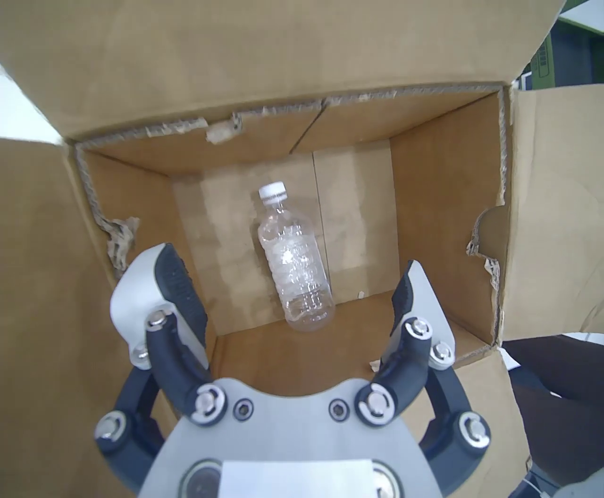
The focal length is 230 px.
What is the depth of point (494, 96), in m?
0.16
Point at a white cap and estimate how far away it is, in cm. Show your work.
Location: (275, 191)
Opposite edges: (260, 197), (285, 189)
Apparent size = sqrt((285 - 260)^2 + (197 - 189)^2) = 26 px
Actual size ≈ 3.0 cm
Distance = focal length * actual size / apparent size = 230 * 3.0 / 26 = 26.5 cm
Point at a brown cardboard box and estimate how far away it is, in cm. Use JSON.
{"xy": [357, 104], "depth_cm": 15.0}
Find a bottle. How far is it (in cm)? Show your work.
Location: (286, 234)
Opposite edges: (269, 184), (317, 328)
Apparent size = sqrt((317 - 269)^2 + (328 - 184)^2) = 152 px
Actual size ≈ 18.6 cm
Distance = focal length * actual size / apparent size = 230 * 18.6 / 152 = 28.1 cm
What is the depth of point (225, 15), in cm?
9.3
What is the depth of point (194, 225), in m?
0.28
